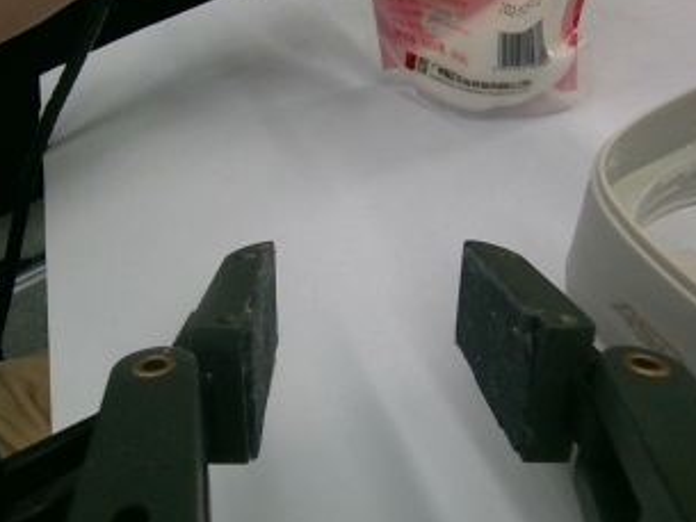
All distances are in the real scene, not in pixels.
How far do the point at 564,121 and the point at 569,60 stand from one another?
32mm

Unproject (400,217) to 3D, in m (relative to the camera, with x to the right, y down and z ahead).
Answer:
(0.026, -0.021, 0.246)

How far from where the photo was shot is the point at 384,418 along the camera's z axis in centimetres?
18.7

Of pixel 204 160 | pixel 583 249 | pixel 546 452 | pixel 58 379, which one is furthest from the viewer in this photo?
pixel 204 160

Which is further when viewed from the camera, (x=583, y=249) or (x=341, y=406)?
(x=341, y=406)

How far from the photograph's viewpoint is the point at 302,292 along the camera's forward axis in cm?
23.1

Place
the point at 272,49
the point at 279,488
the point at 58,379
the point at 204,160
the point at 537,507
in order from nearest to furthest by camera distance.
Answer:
the point at 537,507, the point at 279,488, the point at 58,379, the point at 204,160, the point at 272,49

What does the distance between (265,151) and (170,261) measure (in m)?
0.089

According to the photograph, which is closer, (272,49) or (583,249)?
(583,249)

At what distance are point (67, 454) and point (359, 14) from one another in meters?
0.381

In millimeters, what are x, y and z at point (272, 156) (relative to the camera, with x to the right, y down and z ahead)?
(-46, -63, 297)

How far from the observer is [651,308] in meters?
0.096

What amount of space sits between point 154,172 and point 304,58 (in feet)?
0.444

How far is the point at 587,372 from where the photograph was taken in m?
0.074

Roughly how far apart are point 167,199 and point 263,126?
0.252ft

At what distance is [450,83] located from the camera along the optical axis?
27.1 cm

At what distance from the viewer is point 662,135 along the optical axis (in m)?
0.115

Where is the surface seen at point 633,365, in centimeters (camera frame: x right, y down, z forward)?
(3.9, 1.4, 6.9)

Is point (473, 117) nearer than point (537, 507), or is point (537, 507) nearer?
point (537, 507)

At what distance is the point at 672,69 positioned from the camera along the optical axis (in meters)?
0.270

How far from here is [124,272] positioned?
26.7 centimetres

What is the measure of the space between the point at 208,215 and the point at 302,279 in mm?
79

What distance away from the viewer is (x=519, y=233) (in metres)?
0.225
